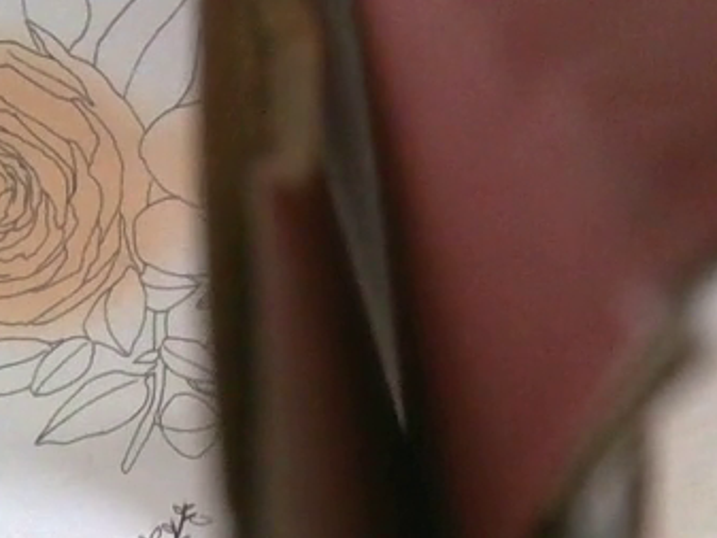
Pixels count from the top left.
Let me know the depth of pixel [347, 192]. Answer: 11.9 centimeters
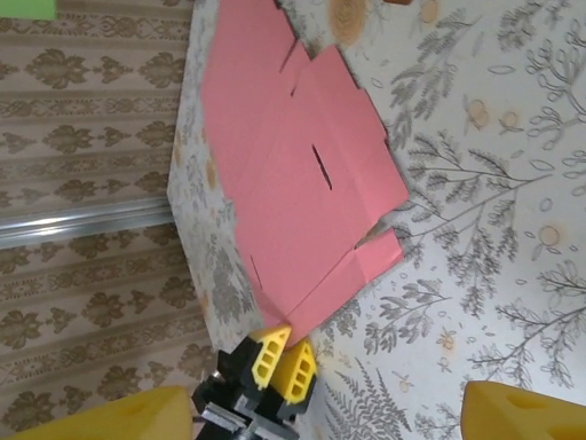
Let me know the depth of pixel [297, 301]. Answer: 40.5 centimeters
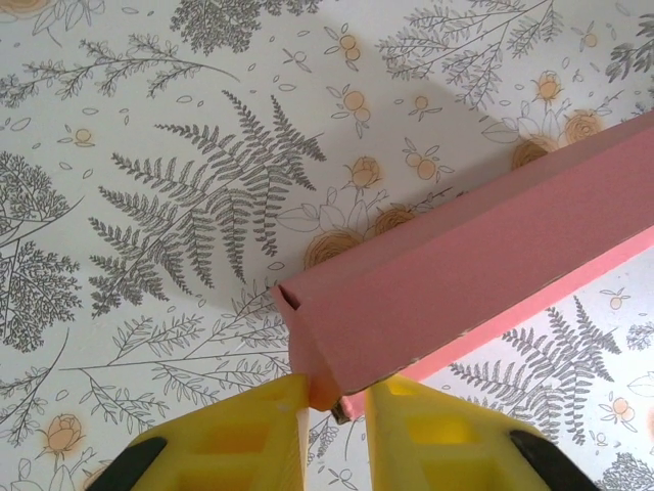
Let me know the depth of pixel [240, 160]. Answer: 23.2 centimeters
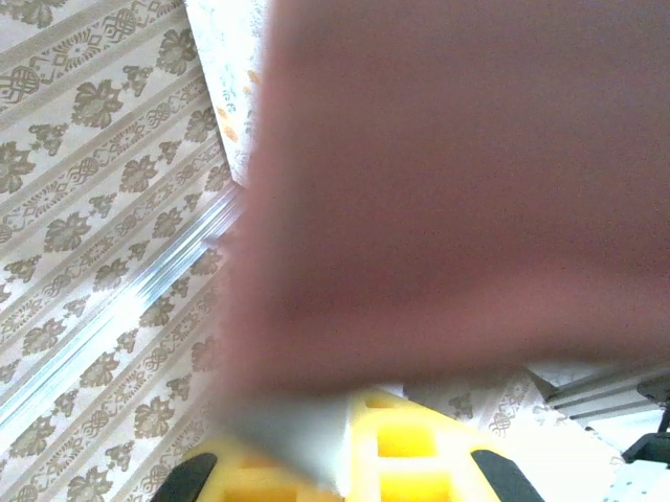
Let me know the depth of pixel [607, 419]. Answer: 64.6 centimeters
